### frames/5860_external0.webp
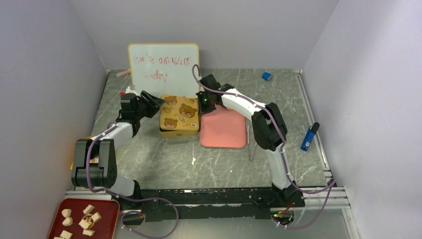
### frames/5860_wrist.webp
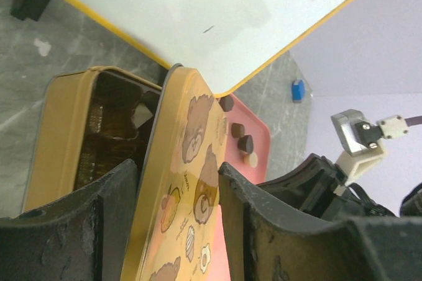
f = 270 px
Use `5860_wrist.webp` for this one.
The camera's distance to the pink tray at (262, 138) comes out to 0.529 m.
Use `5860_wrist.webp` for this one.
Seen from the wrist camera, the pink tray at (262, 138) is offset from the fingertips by 0.149 m to the right.
